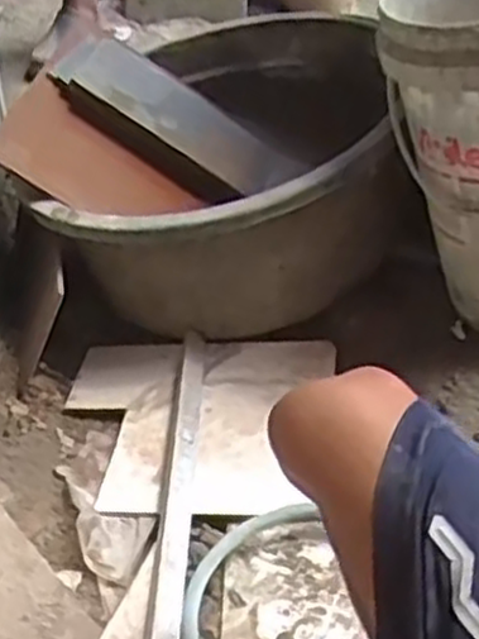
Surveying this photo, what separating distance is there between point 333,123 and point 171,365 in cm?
46.1

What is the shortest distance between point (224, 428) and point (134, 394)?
13.3 cm

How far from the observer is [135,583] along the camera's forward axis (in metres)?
0.799

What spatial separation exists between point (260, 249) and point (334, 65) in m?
0.428

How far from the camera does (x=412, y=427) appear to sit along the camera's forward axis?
1.804 feet

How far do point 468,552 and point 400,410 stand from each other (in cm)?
9.7

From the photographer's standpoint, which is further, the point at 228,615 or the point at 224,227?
the point at 224,227

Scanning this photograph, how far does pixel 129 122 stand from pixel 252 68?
25.9 centimetres

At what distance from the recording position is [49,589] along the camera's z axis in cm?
69.0

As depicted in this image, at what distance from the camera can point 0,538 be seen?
0.651 m

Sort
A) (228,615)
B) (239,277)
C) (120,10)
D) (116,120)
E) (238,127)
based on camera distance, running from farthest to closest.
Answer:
(120,10), (238,127), (116,120), (239,277), (228,615)

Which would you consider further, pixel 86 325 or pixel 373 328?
pixel 86 325

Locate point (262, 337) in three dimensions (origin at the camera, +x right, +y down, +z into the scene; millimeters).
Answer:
(27, 23, 1122)

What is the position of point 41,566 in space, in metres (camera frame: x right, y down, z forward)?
(-0.155, 0.192, 0.686)

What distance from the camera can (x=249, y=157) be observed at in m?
1.299

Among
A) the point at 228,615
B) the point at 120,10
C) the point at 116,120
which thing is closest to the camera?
the point at 228,615

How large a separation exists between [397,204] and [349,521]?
1.834ft

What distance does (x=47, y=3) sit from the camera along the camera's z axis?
194.8 cm

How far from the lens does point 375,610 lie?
1.713 ft

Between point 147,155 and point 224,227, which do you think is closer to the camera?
point 224,227

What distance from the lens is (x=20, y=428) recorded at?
1.031 m

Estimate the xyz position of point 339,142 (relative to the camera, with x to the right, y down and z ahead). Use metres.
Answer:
(0.141, -0.250, 1.371)

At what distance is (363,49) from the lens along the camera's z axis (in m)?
1.272
